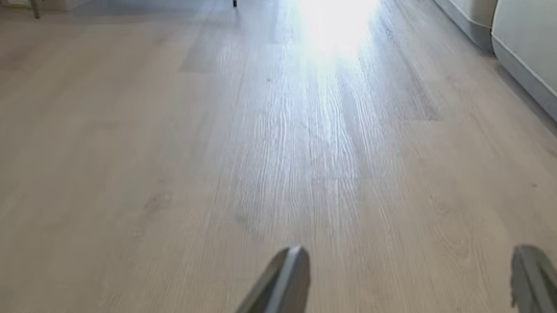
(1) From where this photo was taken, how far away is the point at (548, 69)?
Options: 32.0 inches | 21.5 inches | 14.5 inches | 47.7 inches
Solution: 47.7 inches
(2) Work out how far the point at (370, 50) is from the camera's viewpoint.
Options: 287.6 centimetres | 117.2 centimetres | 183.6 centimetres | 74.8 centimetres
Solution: 183.6 centimetres
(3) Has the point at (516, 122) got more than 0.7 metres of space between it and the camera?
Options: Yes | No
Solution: Yes
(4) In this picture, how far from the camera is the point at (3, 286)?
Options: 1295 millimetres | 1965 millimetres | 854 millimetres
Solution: 854 millimetres
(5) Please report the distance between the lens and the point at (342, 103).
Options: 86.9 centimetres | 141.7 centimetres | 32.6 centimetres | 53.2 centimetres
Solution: 141.7 centimetres
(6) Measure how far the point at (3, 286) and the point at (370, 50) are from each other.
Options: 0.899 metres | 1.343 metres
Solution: 1.343 metres
